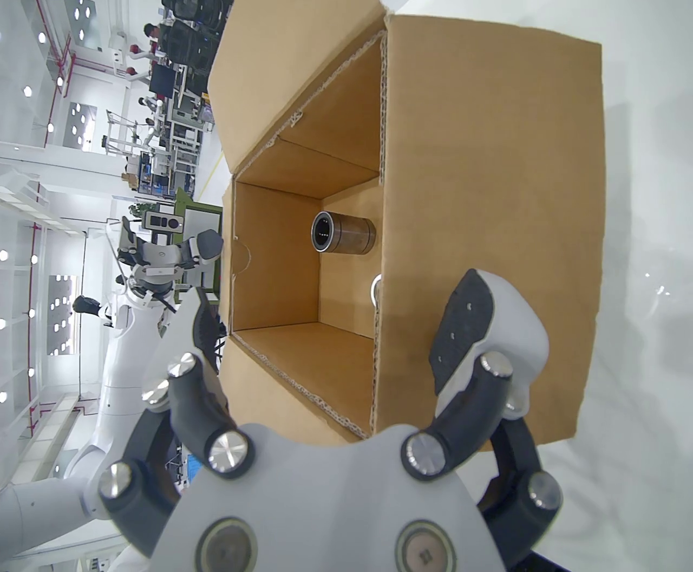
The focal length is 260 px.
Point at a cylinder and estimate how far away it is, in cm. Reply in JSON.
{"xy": [338, 233], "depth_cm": 31.3}
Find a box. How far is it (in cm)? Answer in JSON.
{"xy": [463, 136], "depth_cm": 12.4}
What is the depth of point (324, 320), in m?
0.45
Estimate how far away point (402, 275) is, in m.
0.13
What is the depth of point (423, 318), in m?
0.13
